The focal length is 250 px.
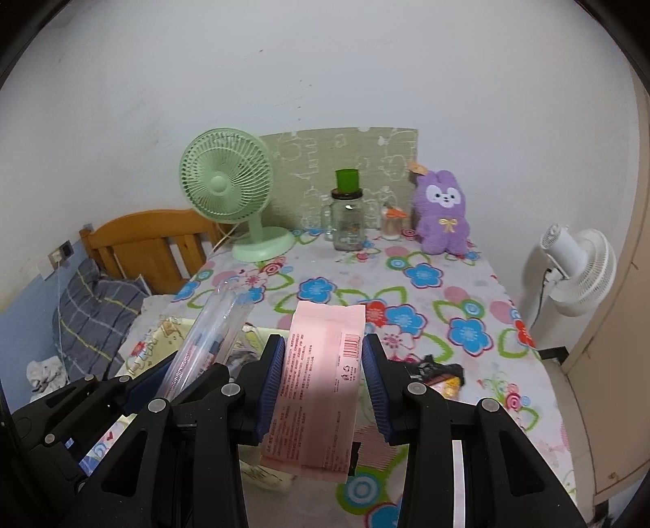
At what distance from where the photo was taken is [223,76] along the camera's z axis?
47.7cm

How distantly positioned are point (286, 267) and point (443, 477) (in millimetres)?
526

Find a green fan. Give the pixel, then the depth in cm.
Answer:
(232,195), 45.5 cm

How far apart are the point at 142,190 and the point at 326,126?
686 millimetres

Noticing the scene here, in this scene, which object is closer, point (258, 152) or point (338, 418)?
point (338, 418)

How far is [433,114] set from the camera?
482mm

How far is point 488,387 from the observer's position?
0.837ft

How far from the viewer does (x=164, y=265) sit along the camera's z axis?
845 mm

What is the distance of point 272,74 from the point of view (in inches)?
18.66

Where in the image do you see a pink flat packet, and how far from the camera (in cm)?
[321,390], 10.6 cm

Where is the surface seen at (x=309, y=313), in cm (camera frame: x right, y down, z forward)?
(-0.7, 1.9, 13.2)

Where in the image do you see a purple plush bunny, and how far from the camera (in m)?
(443, 213), 0.511 m

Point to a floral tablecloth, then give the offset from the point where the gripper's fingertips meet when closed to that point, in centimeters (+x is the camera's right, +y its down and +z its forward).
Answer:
(427, 293), offset (19.0, -1.0, 30.2)

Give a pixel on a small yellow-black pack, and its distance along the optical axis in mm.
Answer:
(443,374), 248 mm

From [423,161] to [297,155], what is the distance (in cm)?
33.3

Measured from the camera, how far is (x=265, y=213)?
0.710 meters

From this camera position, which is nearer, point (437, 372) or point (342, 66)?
point (437, 372)

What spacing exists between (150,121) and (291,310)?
0.775 m

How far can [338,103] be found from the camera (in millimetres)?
509

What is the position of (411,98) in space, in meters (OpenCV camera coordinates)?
(0.219, -0.443, 0.470)

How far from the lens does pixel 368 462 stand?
0.210m

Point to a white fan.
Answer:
(581,268)

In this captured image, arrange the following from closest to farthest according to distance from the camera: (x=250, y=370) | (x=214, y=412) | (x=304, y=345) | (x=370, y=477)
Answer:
(x=214, y=412) < (x=250, y=370) < (x=304, y=345) < (x=370, y=477)
